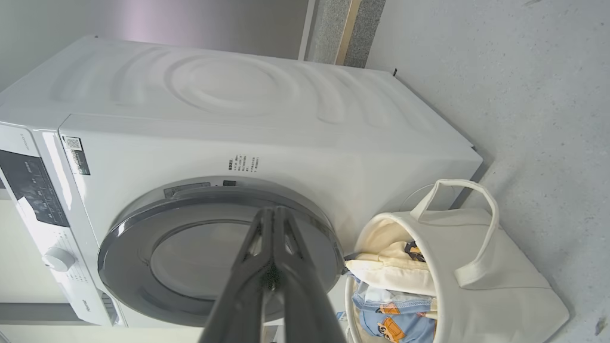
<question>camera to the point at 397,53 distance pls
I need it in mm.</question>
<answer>878 millimeters</answer>
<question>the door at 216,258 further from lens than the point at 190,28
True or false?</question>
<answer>false</answer>
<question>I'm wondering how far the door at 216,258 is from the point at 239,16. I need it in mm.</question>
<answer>987 millimeters</answer>
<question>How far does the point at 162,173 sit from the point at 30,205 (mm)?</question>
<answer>242 millimeters</answer>
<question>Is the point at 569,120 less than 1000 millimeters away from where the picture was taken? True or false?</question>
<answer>true</answer>
